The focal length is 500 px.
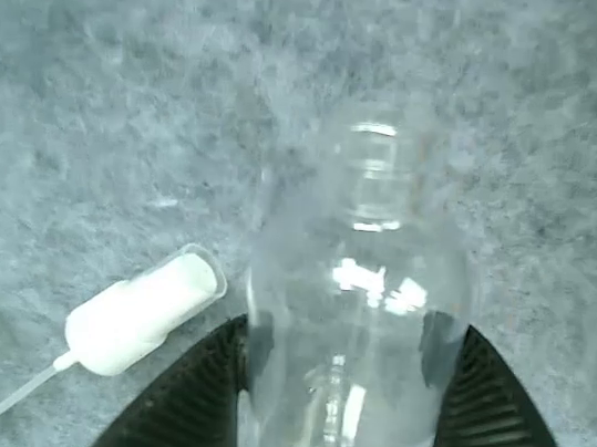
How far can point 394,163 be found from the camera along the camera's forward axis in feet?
0.428

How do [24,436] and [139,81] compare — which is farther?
[24,436]

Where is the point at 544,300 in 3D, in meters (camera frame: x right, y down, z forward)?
(0.073, 0.023, 0.143)

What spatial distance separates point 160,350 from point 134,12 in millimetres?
99

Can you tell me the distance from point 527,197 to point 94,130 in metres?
0.117

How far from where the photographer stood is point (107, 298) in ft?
0.462

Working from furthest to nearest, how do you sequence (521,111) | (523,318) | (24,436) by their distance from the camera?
(24,436), (523,318), (521,111)

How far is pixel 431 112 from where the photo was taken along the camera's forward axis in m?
0.126

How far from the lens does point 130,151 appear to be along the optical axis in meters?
0.139

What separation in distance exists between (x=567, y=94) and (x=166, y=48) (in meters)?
0.101

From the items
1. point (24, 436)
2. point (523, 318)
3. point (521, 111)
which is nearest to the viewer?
point (521, 111)

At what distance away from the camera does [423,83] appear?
12.4 cm

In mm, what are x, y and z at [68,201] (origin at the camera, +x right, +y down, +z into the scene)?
(-65, -6, 146)

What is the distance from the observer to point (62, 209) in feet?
0.482

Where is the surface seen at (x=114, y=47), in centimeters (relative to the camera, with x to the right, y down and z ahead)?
(-4.6, -4.4, 12.9)

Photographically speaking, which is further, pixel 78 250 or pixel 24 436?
pixel 24 436

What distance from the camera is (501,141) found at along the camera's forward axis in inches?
5.01

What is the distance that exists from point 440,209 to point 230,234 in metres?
0.059

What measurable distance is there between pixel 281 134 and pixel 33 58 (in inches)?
2.56

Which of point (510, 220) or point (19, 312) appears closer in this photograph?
point (510, 220)

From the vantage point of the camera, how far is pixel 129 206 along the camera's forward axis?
14.5 centimetres

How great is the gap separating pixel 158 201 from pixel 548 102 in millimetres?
107

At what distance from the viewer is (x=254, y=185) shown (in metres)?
0.139
